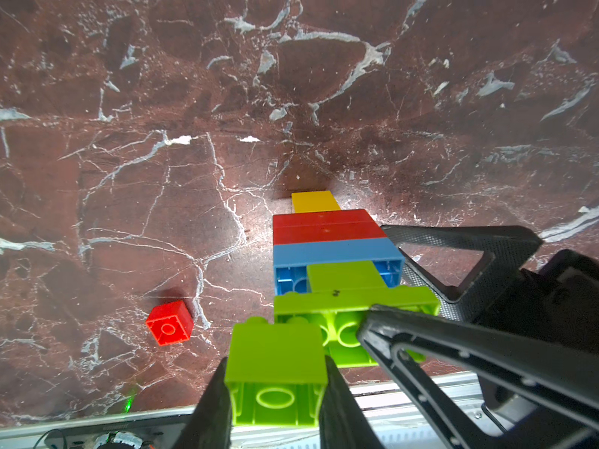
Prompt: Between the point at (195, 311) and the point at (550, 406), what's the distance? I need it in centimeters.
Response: distance from the point at (195, 311) to the point at (550, 406) is roughly 25.5 cm

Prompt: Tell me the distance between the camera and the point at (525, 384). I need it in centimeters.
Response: Measured from the camera, the point at (525, 384) is 8.1 cm away.

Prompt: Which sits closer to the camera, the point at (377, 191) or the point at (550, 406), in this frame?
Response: From the camera's viewpoint, the closer of the point at (377, 191) and the point at (550, 406) is the point at (550, 406).

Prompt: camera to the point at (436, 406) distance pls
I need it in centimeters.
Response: The camera depth at the point at (436, 406) is 9.7 cm.

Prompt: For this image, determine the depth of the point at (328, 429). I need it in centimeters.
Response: The camera sees the point at (328, 429) at a depth of 7.3 cm.

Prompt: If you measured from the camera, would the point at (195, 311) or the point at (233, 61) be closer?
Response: The nearer to the camera, of the point at (195, 311) and the point at (233, 61), is the point at (233, 61).

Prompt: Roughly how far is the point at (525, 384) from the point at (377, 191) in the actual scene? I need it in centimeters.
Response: A straight line from the point at (525, 384) to the point at (377, 191) would be 15.7 cm long.

